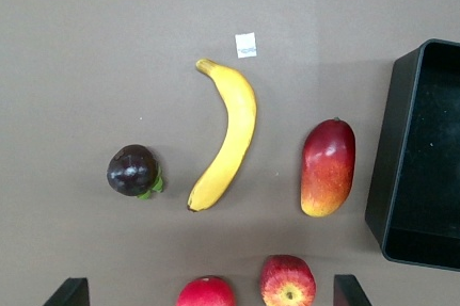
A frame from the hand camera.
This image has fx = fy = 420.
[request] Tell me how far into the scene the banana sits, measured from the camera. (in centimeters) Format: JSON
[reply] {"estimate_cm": 49.5}
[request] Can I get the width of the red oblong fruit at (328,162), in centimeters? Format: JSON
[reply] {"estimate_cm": 6.1}
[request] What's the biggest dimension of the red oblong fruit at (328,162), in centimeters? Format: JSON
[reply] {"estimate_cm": 11.4}
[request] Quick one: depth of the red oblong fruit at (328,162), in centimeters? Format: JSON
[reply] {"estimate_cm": 47.9}
